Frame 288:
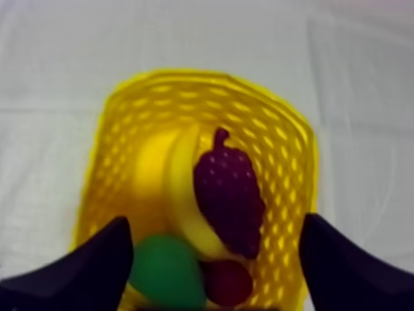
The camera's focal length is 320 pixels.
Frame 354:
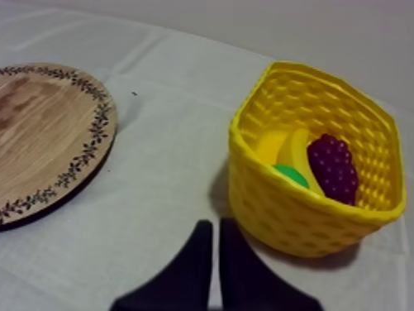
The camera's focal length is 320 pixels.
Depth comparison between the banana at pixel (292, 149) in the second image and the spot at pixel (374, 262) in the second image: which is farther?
The banana at pixel (292, 149) in the second image
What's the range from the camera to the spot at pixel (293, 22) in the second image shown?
Around 0.564 m
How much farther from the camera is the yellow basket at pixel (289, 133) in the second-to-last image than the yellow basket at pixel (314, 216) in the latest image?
0.040 m
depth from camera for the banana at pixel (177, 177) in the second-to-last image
Around 0.301 m
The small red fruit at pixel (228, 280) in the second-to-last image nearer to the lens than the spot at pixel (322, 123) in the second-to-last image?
Yes
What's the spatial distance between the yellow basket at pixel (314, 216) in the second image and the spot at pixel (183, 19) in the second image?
Around 0.512 m
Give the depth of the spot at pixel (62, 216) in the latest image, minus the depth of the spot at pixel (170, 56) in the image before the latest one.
-0.084 m
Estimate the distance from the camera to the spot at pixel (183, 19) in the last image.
Around 0.612 m
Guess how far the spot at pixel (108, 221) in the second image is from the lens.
Around 0.298 m
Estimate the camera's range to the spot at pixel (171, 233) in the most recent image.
Around 0.303 m
